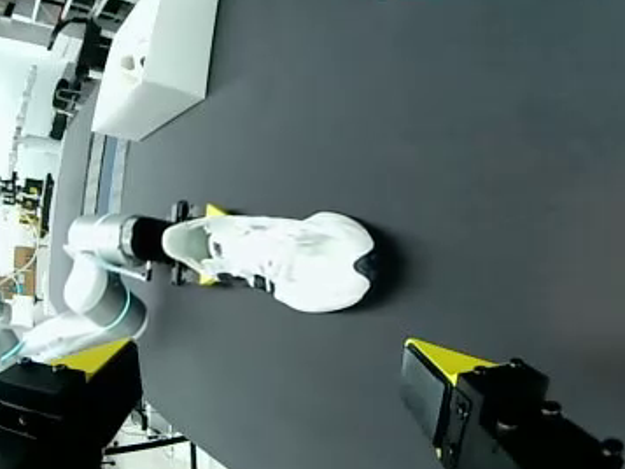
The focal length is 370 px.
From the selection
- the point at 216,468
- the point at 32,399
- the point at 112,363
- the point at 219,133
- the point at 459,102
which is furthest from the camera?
the point at 216,468

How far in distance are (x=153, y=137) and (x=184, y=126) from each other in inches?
7.22

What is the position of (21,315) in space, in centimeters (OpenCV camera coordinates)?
(-351.4, 108.2, 339.8)

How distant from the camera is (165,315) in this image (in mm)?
711

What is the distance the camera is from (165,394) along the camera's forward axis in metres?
0.698

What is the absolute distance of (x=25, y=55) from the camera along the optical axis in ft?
10.990

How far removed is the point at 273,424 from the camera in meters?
0.465

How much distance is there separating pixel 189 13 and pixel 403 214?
0.611 metres

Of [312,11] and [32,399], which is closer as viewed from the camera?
[32,399]

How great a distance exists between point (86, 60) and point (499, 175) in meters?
3.781

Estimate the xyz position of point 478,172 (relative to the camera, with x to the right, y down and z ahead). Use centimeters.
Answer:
(15.4, -5.4, 31.1)

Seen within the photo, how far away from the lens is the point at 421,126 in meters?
0.354

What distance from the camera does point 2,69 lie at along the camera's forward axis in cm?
315.3

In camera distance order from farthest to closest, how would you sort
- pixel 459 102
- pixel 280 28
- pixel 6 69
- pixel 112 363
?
pixel 6 69, pixel 280 28, pixel 459 102, pixel 112 363

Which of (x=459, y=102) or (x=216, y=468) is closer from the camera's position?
(x=459, y=102)

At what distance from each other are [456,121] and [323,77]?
8.01 inches

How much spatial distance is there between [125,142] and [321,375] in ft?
3.156

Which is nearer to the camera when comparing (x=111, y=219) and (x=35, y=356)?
(x=111, y=219)

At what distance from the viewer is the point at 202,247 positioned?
1.559ft

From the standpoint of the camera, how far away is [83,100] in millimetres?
3184

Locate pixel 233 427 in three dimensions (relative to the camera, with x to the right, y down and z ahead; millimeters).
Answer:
(-118, 314, 525)

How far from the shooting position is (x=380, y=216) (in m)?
0.384

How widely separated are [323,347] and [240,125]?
0.372m
